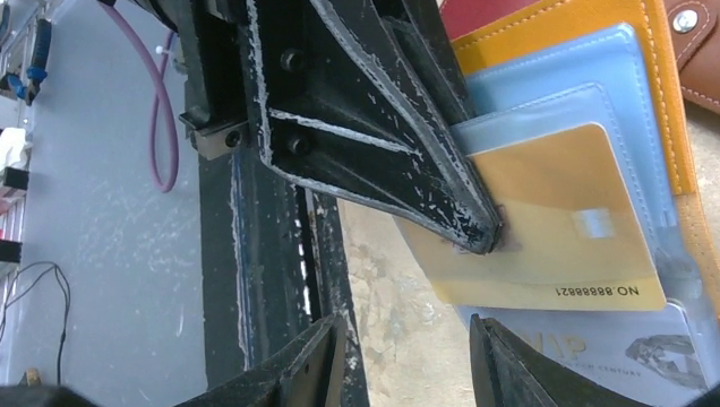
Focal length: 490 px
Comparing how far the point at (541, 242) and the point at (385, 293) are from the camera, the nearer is the point at (541, 242).
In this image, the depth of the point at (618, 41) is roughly 11.2 cm.
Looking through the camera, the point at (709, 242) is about 11.9 cm away.
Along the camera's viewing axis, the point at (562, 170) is 12.2 cm out.
